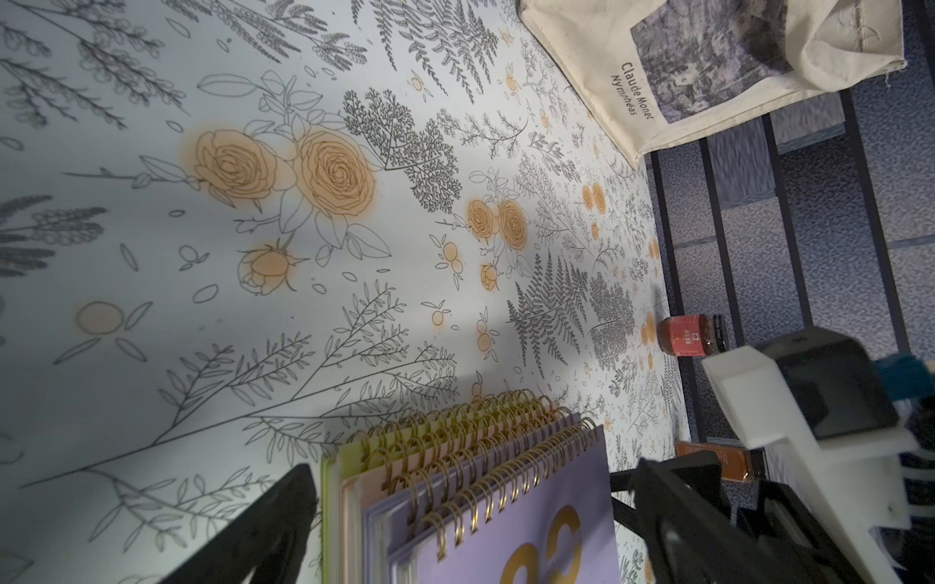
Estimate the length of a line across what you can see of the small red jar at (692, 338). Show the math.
Actual size ≈ 6.0 cm
Edges: (692, 315), (692, 356)
Size in the image = 356 - 315 = 41 px
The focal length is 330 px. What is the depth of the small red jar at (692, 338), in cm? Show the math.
Depth = focal length * actual size / size in the image = 330 * 6.0 / 41 = 48.3 cm
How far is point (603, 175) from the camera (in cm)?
45.5
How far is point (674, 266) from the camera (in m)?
0.674
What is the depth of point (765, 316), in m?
0.579
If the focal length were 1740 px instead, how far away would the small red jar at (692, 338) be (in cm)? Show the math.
Depth = focal length * actual size / size in the image = 1740 * 6.0 / 41 = 254.6 cm
